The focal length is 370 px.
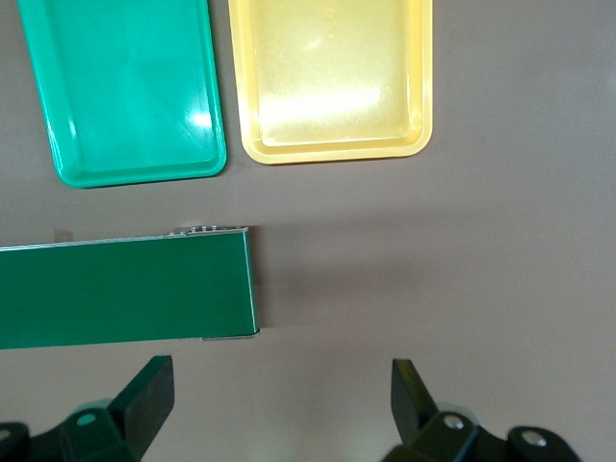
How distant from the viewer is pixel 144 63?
1.734ft

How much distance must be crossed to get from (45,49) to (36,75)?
40mm

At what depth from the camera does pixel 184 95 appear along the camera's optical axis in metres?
0.536

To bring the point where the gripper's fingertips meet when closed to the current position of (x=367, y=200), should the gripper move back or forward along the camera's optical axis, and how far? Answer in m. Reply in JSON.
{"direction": "forward", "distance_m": 0.397}

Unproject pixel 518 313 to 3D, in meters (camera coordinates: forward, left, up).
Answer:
(0.591, -0.332, -0.129)

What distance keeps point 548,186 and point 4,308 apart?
817 mm

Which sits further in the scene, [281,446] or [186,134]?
[281,446]

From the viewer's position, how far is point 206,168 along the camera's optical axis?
1.763 ft

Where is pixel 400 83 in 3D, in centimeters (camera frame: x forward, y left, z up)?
(52.6, -12.8, 21.2)

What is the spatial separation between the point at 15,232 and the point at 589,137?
88.4 centimetres

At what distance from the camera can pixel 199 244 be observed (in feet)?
1.670

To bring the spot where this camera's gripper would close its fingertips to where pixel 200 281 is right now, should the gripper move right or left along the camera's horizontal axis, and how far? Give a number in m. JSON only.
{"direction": "left", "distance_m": 0.143}

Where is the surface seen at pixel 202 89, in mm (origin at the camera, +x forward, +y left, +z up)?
(534, 155, 205)

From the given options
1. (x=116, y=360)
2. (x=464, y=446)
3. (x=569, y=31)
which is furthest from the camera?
(x=116, y=360)

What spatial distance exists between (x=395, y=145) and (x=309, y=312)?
288 mm

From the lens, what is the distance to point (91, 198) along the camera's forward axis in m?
0.570

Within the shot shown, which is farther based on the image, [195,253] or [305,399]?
[305,399]

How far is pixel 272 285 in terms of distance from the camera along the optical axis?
0.591m

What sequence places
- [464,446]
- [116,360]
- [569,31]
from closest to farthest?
1. [464,446]
2. [569,31]
3. [116,360]

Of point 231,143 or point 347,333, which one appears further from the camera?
point 347,333

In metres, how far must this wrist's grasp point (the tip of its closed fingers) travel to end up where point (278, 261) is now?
0.421

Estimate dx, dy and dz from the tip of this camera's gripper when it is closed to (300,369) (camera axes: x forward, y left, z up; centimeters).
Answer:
(45.5, 0.5, -16.7)

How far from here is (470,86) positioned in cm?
52.5

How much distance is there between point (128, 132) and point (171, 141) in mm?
66

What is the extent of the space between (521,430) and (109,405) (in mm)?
120

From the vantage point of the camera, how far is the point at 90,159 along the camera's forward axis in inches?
21.95

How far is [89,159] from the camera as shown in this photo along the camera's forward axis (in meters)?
0.558
